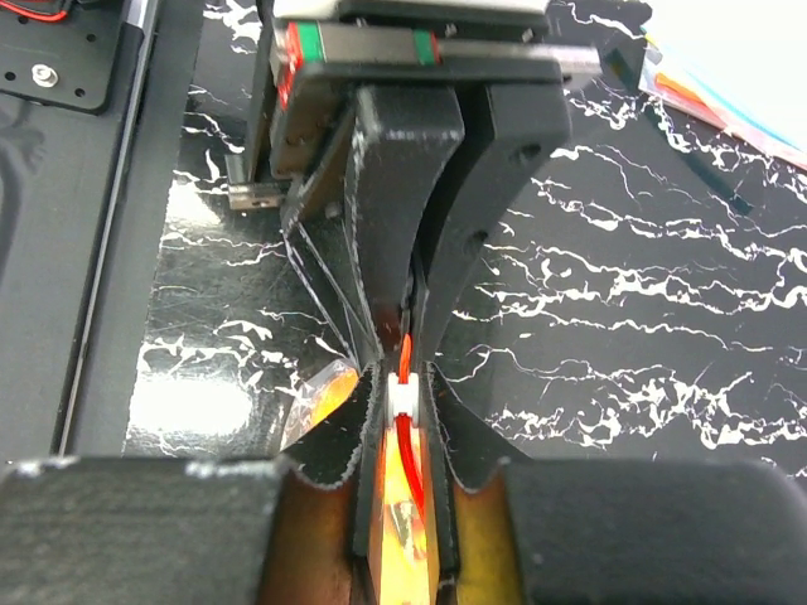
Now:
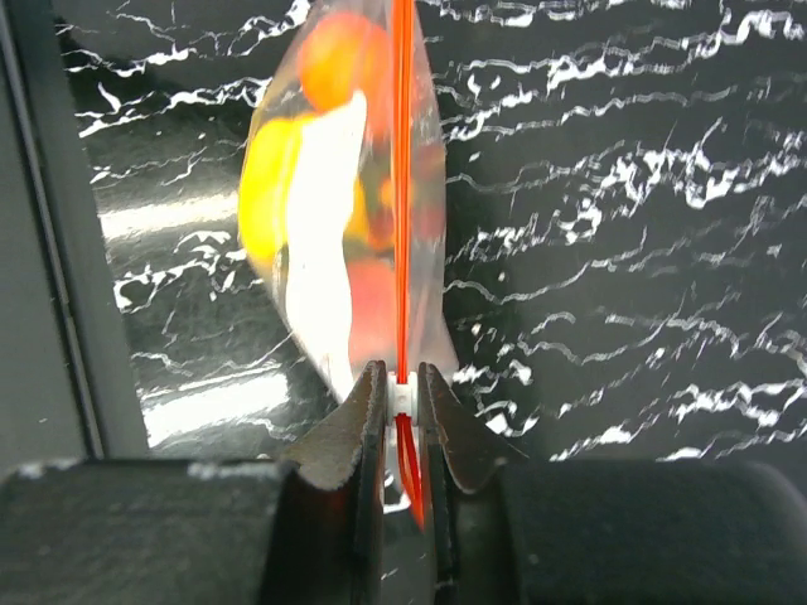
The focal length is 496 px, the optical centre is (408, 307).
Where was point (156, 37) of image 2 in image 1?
hidden
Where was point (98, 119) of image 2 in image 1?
[193, 182]
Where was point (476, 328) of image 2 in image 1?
hidden
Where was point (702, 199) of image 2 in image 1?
[714, 442]
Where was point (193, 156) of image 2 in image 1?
[267, 247]
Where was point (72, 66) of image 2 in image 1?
[190, 126]
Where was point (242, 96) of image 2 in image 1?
hidden
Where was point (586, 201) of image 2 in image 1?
[612, 410]
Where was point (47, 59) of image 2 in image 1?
[170, 110]
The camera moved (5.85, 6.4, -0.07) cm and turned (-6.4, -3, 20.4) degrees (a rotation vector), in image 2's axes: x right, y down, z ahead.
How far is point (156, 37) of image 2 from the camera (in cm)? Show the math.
In image 1: hidden, so can't triangulate
Estimated depth: about 36.6 cm
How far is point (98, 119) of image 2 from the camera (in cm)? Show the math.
In image 1: (193, 182)
Lens distortion: small
Corrected for the turn = (193, 182) rotated by (6.4, 3, -20.4) degrees = (178, 206)
Disparity in y = 206 - 119 = 87 px
Pixels from centre = 206 - 307 = -101 px
Depth = (focal length * move down - pixels from centre * move ahead) / disparity = (496 * 6.4 - (-101) * (-0.07)) / 87 = (3174.4 - 7.07) / 87 = 3167.33 / 87 = 36.4 cm
